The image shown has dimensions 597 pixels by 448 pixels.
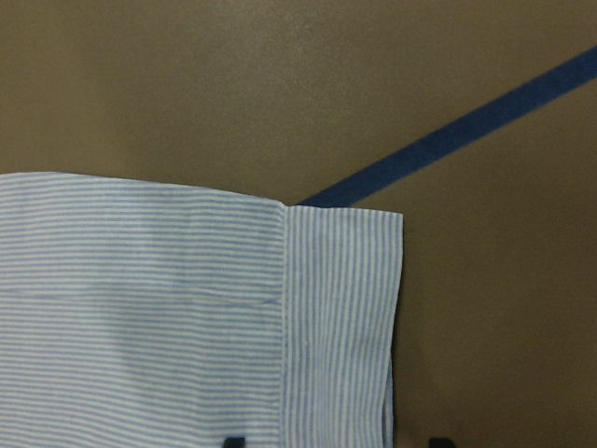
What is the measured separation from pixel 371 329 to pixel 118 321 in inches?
4.03

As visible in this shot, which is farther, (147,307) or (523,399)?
(147,307)

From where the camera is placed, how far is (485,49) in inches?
6.23

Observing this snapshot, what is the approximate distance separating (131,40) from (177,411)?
154 mm

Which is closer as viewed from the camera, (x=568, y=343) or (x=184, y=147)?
(x=568, y=343)

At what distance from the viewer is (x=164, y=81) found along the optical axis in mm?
181

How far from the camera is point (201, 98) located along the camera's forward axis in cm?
17.7

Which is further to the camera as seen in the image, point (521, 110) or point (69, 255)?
point (69, 255)

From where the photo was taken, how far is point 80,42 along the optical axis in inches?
7.44

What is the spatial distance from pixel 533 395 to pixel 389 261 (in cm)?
6.7

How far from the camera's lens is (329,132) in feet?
0.548

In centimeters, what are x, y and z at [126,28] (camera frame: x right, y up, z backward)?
(-7.5, 8.3, -18.5)

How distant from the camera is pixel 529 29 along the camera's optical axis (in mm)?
156

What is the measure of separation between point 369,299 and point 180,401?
0.084m

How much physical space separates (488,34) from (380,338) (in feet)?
0.388

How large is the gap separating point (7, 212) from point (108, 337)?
7.4 centimetres

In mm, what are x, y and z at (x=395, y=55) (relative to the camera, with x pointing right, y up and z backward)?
(36, 64, -164)

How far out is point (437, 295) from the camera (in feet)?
0.518

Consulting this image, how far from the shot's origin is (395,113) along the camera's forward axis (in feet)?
0.535

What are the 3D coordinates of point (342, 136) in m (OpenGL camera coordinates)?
(0.017, 0.033, -0.166)

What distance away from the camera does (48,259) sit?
0.185 meters
